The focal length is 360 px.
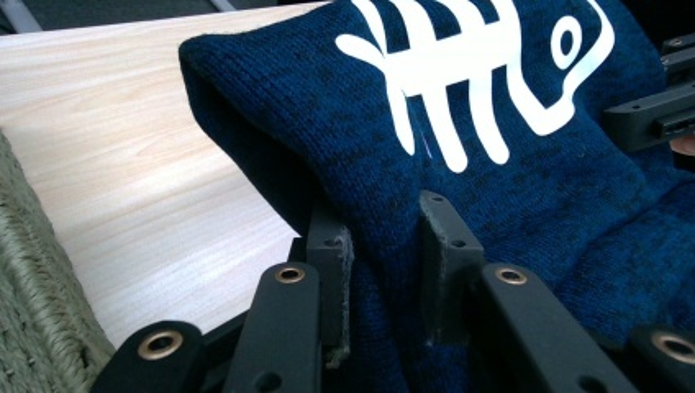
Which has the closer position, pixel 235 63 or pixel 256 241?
pixel 235 63

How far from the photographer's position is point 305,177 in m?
0.105

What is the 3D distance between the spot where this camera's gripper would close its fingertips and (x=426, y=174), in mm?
21

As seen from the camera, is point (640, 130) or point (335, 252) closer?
point (335, 252)

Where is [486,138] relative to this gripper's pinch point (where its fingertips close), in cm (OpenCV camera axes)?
(4.5, -3.0, 2.6)

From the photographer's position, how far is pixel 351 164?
3.29 inches

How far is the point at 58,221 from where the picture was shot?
247 millimetres

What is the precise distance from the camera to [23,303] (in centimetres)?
11.7

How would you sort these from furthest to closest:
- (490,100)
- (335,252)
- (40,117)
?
(40,117)
(490,100)
(335,252)

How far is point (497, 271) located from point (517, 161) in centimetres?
9.1

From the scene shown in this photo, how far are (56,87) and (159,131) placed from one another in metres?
0.097

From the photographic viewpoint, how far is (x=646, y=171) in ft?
0.597

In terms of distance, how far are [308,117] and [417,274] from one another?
47mm

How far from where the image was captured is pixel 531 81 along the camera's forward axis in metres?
0.154

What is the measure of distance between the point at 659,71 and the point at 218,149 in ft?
1.023

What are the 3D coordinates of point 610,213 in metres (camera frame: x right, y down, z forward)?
(0.122, 0.008, 0.164)

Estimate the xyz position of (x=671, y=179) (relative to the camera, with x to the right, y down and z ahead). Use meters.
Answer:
(0.169, -0.009, 0.184)

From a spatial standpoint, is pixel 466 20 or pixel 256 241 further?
pixel 256 241

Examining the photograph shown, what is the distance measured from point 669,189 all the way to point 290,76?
0.208 meters

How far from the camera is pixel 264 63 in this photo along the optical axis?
0.263 feet

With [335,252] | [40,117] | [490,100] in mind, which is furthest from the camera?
[40,117]

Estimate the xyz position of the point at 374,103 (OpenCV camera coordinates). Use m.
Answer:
(0.007, -0.023, 0.089)

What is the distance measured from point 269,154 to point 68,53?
14.50 inches

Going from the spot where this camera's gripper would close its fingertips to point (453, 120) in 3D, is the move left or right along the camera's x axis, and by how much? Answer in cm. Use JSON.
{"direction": "right", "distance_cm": 2.8}

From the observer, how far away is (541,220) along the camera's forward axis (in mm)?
147

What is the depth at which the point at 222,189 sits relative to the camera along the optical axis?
0.998 feet

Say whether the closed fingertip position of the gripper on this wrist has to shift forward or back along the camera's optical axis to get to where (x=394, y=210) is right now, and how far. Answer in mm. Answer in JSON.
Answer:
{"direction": "back", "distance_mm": 26}
